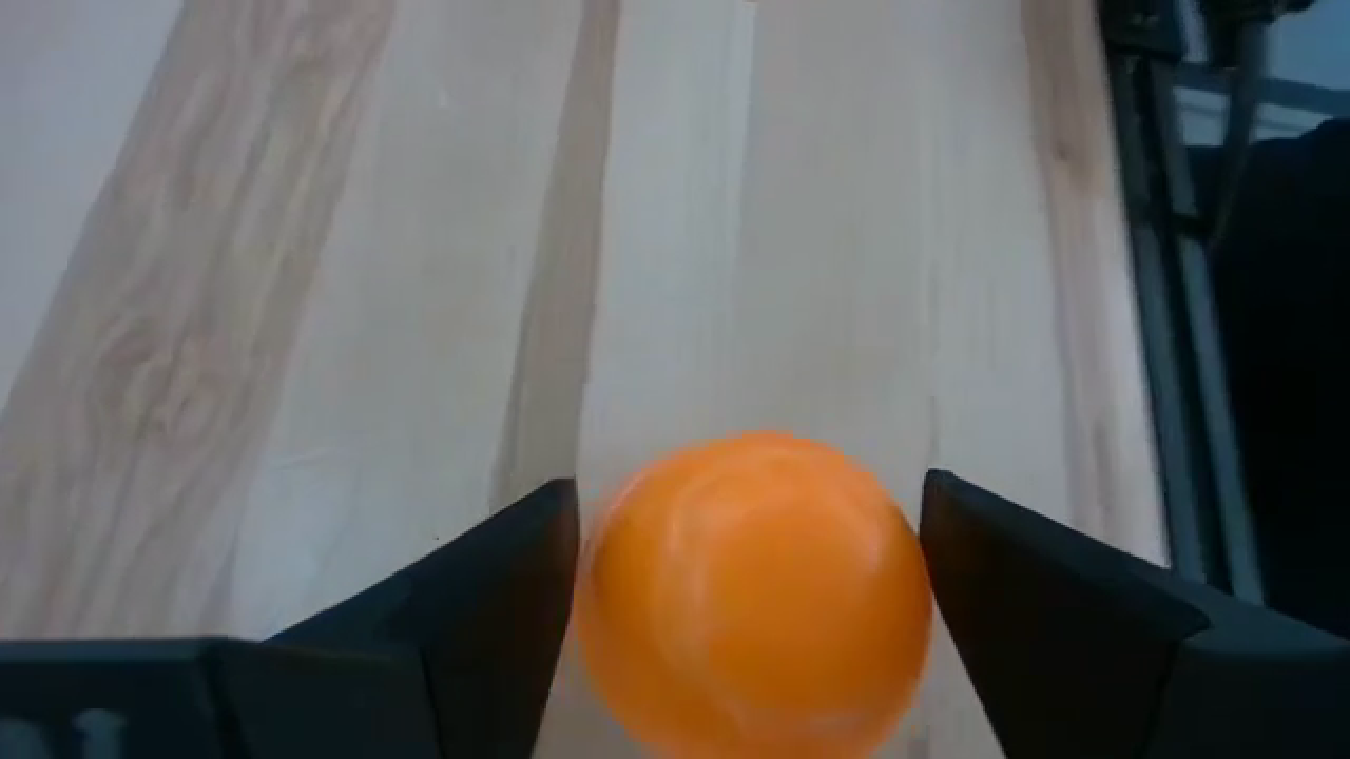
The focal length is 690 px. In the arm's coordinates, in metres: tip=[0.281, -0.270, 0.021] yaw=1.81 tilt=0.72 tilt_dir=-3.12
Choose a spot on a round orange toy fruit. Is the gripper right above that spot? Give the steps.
Round orange toy fruit: at (751, 618)
Going straight down, the gripper lands at: (745, 506)
Gap right in the picture ≈ -0.003 m
Gap up in the picture ≈ -0.018 m
Picture right, in the arm's axes = (cos(yaw), sin(yaw)) = (cos(1.81), sin(1.81)) = (-0.237, 0.972)
Picture up, in the arm's axes = (-sin(yaw), cos(yaw)) = (-0.972, -0.237)
Move = gap right × picture right + gap up × picture up = -0.003 × (-0.237, 0.972) + (-0.018) × (-0.972, -0.237) = (0.018, 0.001) m
Target = tip + move = (0.281, -0.270) + (0.018, 0.001) = (0.299, -0.269) m
Distance to move = √(0.018² + 0.001²) = 0.018 m
Lined up (within 0.02 m)? 0.018 < 0.02, so yes
